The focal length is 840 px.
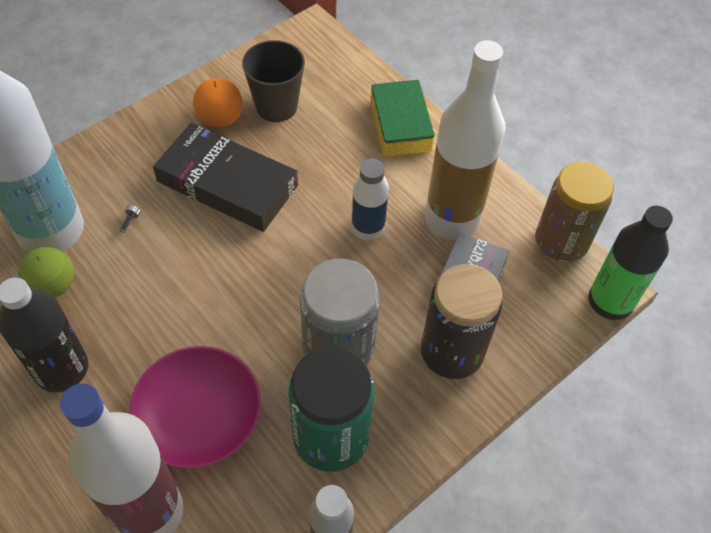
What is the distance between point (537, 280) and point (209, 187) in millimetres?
446

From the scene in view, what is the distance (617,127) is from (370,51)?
120.2 centimetres

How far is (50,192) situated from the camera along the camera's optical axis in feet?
3.301

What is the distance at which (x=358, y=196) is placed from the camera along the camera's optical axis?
1.047m

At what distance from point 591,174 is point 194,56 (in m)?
1.625

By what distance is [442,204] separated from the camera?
106.7 centimetres

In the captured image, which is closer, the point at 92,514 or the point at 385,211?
the point at 92,514

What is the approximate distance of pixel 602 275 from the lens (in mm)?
1024

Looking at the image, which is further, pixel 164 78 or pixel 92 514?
pixel 164 78

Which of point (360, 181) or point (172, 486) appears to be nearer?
point (172, 486)

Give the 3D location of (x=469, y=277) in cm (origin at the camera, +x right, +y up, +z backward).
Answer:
(12.4, -1.2, -91.9)

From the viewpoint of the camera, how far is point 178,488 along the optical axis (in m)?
0.934

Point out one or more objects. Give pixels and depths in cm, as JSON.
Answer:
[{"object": "box", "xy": [227, 176], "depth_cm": 112.3}, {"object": "jar", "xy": [331, 408], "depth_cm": 82.9}, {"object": "bottle", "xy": [370, 200], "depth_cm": 104.3}]

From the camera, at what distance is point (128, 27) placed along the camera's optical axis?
2.442 m

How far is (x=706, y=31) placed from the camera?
250.1 centimetres

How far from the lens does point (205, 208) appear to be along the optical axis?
1137 mm

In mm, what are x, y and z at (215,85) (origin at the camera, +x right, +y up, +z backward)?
(-193, 251, -1165)

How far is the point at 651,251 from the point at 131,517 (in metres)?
0.619
